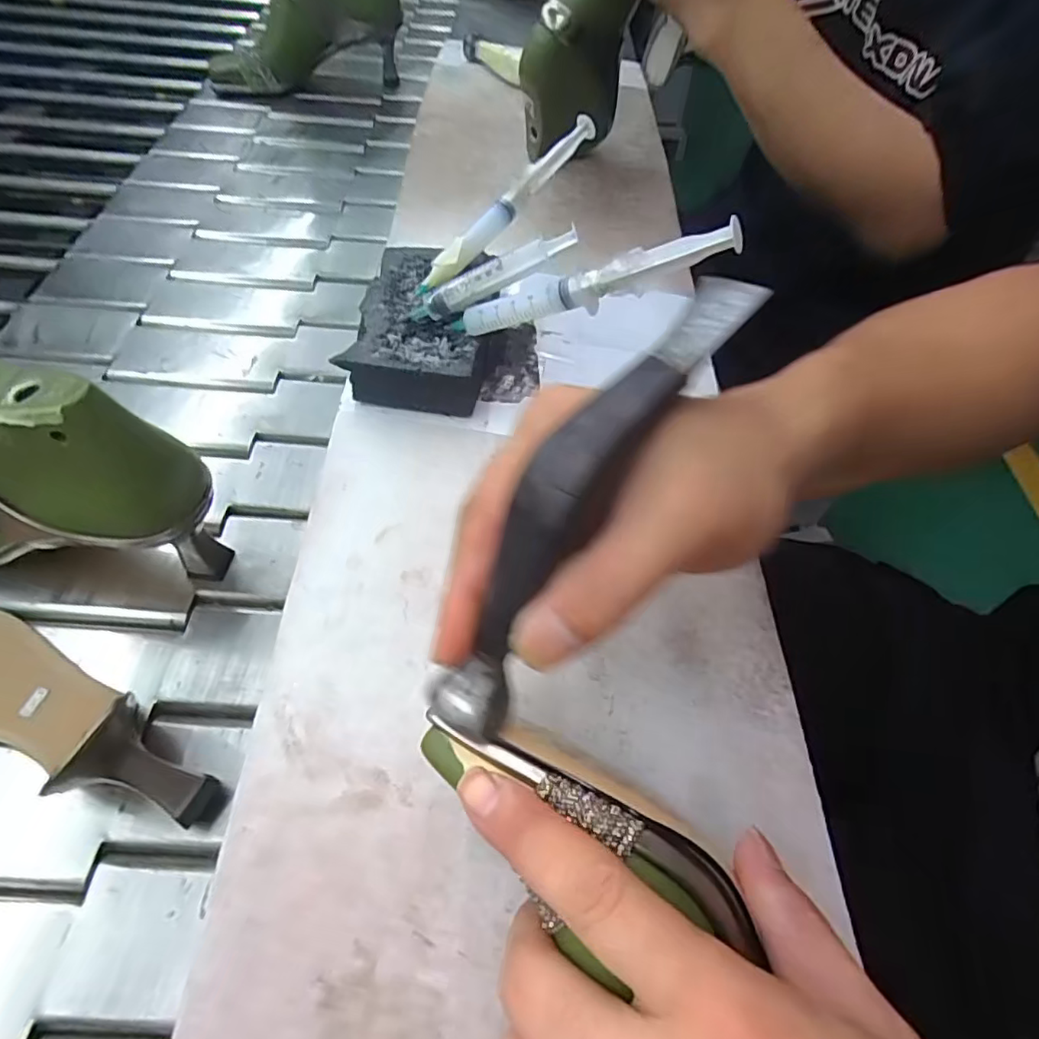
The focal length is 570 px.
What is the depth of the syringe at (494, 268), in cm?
33.4
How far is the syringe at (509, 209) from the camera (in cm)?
38.7
